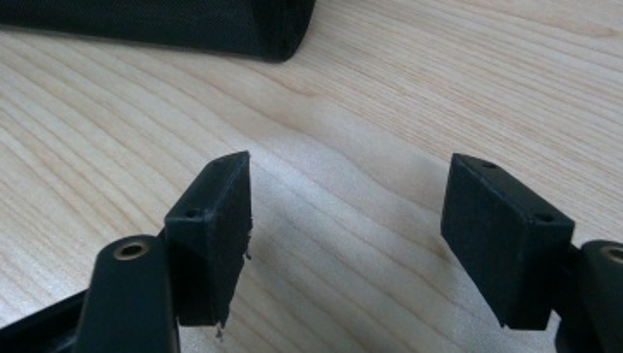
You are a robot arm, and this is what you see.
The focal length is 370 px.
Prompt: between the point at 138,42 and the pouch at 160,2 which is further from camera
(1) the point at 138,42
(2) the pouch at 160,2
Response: 1

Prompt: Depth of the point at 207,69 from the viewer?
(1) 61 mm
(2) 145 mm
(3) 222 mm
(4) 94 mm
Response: 2

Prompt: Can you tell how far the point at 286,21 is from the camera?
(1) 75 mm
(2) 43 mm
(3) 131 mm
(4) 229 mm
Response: 3

